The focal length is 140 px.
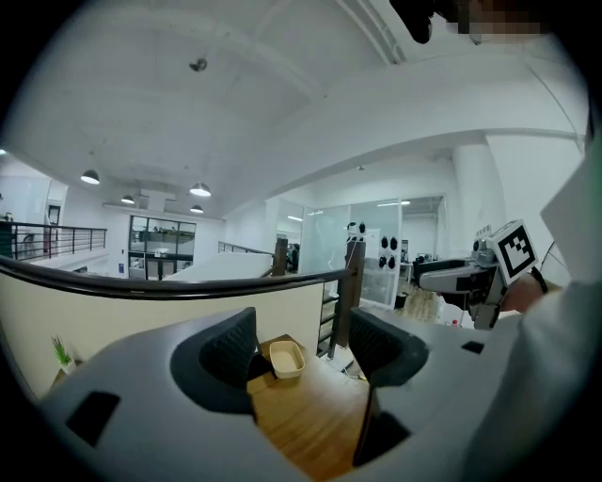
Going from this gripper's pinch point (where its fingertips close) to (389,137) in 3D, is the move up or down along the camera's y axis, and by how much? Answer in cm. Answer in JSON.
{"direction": "up", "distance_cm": 98.8}

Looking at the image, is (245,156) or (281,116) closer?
(281,116)

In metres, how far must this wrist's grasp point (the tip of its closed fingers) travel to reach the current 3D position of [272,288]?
0.550

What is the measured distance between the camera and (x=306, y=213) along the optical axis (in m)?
4.094

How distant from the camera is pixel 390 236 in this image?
8.838 feet

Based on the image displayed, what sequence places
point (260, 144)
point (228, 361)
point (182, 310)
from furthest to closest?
point (260, 144) → point (182, 310) → point (228, 361)

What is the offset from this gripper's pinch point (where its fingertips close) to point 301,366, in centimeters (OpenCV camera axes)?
(-1.4, 42.1, 31.0)

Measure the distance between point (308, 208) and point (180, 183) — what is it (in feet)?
14.132

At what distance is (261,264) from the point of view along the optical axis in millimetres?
2152

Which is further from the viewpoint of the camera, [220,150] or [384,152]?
[220,150]

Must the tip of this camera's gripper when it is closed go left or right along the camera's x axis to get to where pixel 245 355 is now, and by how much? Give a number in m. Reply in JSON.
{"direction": "left", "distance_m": 0.041}

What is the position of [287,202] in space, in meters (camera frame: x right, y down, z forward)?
(-0.429, -0.984, 3.822)

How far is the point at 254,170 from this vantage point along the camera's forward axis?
3.126 meters

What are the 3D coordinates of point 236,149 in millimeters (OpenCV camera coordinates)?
(-1554, -2095, 2828)

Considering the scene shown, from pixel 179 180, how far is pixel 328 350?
5.654 metres

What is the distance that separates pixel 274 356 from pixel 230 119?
337.5 centimetres

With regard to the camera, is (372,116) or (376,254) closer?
(372,116)

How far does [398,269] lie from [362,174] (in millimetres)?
2315

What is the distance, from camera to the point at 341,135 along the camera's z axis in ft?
4.727

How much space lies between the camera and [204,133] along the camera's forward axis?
221.7cm

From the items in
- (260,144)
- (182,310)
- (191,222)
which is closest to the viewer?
(182,310)

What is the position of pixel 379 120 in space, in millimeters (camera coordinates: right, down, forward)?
(783, -1215, 1096)

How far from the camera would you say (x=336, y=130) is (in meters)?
1.498

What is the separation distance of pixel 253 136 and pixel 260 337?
3.389m

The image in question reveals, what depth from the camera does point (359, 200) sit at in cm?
320.6

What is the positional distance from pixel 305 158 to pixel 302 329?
2022 mm

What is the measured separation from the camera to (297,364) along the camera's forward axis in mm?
435
